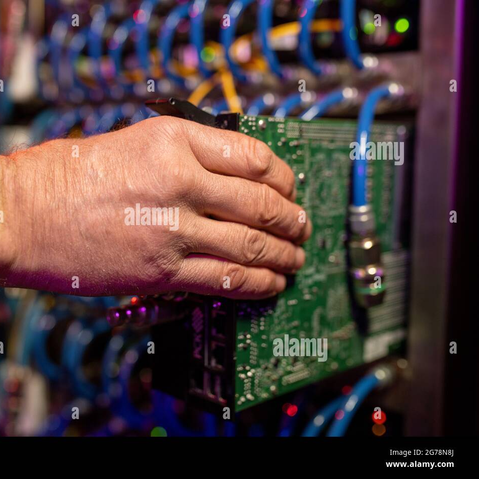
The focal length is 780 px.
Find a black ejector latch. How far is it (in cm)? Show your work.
Location: (193, 113)
Edge pixels: (145, 101), (237, 124)
Size in the image = √((237 - 145)² + (124 - 101)²) = 95 px
Physical size ≈ 6.3 cm
Distance from the camera = focal length · physical size / size in the image = 780 · 6.3 / 95 = 51.7 cm
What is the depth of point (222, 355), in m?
0.509
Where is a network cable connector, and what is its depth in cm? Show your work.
Location: (365, 258)
Edge pixels: (359, 206), (369, 306)
Size in the image = √((369 - 359)² + (306 - 206)²) = 100 px
Physical size ≈ 7.3 cm
Distance from the camera = focal length · physical size / size in the image = 780 · 7.3 / 100 = 56.9 cm
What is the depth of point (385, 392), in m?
0.645
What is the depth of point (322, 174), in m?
0.561
